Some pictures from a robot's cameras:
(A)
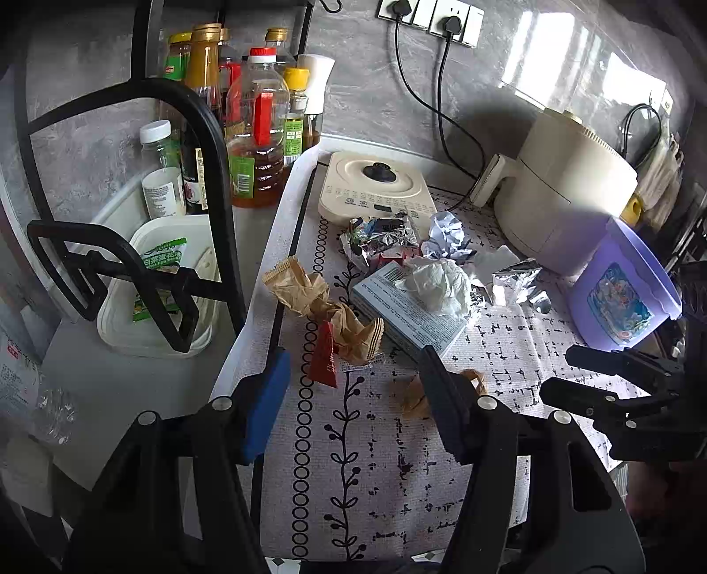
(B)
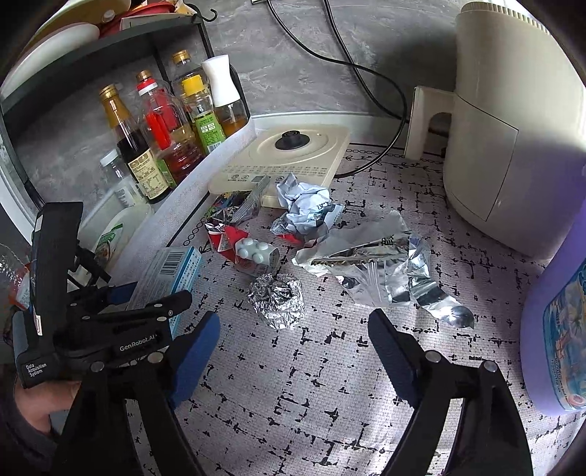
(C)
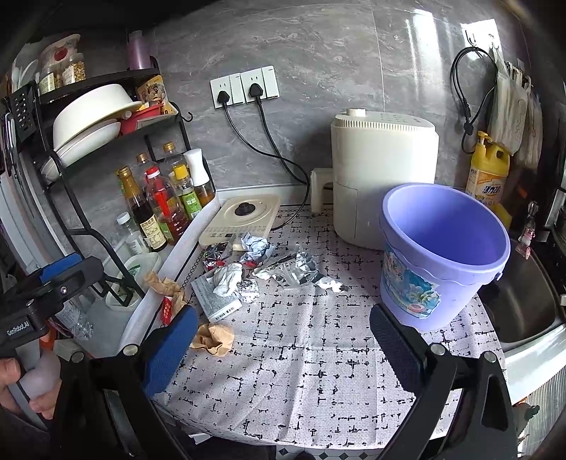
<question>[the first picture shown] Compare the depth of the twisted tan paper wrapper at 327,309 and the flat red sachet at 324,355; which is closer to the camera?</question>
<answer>flat red sachet</answer>
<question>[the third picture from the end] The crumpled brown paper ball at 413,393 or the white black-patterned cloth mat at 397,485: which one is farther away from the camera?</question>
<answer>crumpled brown paper ball</answer>
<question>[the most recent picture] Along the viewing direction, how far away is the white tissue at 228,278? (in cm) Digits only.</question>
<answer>35.6</answer>
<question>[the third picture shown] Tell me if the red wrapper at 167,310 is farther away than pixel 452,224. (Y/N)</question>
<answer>Y</answer>
